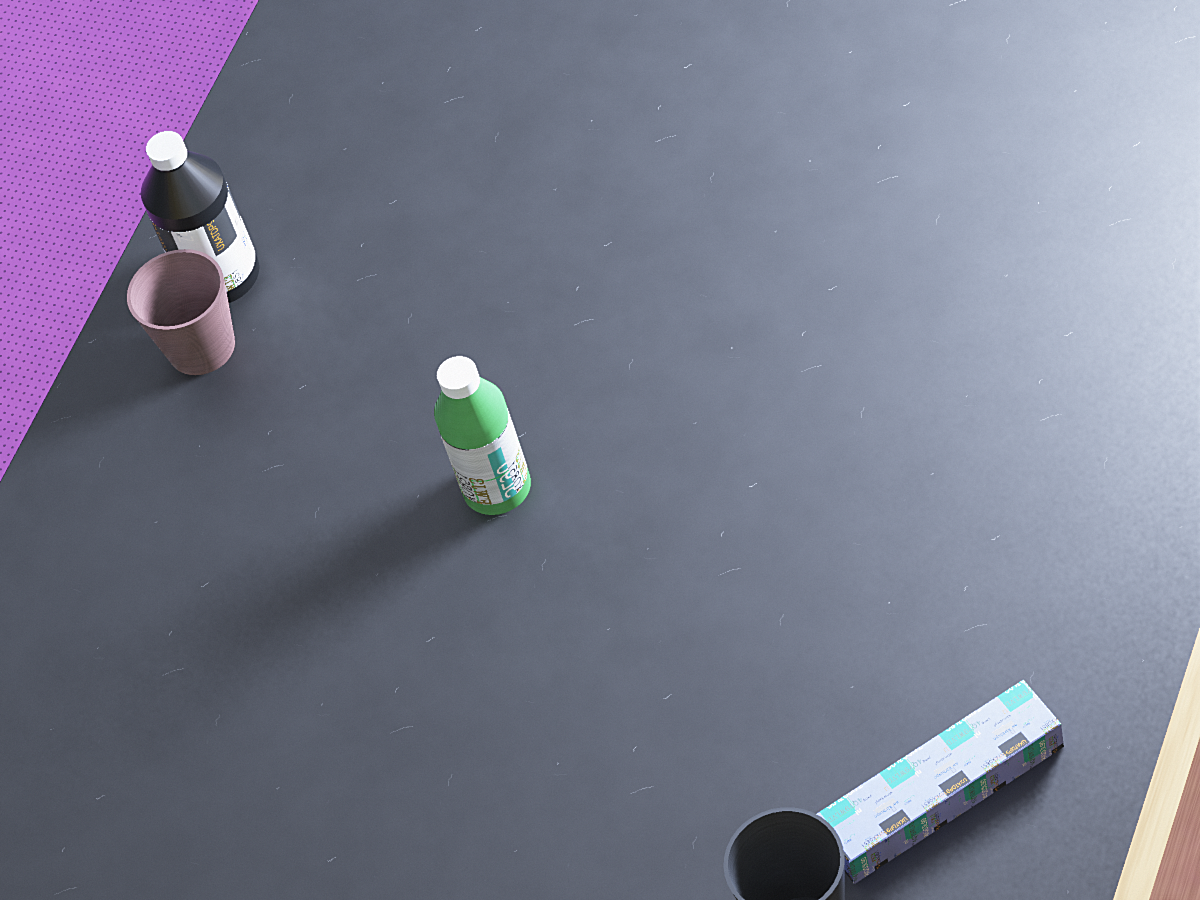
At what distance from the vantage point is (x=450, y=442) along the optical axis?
260.4 centimetres

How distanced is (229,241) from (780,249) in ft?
1.480

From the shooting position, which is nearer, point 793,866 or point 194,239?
point 793,866

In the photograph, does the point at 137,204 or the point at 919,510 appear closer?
the point at 919,510

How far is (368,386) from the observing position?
276.9 centimetres

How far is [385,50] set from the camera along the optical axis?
2975mm

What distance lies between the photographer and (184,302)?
9.242 feet

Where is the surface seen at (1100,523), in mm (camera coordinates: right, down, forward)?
(378, 56, 2577)

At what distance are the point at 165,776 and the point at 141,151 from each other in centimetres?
136.6

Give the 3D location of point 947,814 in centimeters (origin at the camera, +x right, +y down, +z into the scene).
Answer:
(24.9, 26.1, 244.6)

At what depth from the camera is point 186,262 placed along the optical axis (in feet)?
9.140

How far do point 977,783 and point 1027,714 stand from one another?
0.208 feet

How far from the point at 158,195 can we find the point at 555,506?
41.3 cm

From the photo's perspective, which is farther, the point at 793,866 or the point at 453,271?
the point at 453,271

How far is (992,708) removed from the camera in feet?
8.079

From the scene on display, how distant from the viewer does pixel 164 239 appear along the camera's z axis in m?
2.783

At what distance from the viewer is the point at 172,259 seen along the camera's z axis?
2783 millimetres
